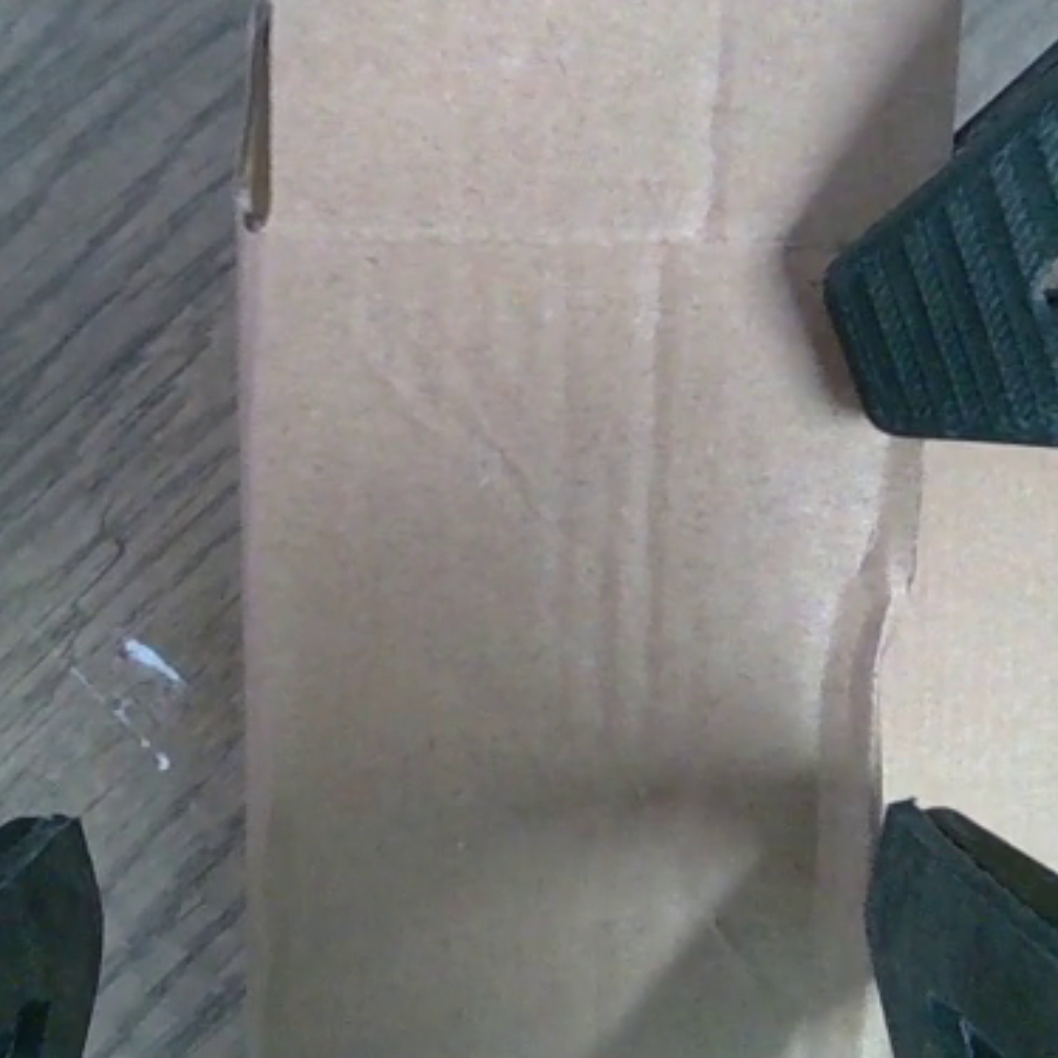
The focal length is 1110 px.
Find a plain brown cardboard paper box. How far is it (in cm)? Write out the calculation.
Location: (615, 41)
Edges: (247, 437), (916, 484)
Apparent size = √((916 - 247)² + (484 - 437)²) = 671 px
True size ≈ 5.6 cm
Depth = focal length · true size / apparent size = 1110 · 5.6 / 671 = 9.3 cm
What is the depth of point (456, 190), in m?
0.091
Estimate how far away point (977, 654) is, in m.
0.205
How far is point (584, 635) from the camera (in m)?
0.091
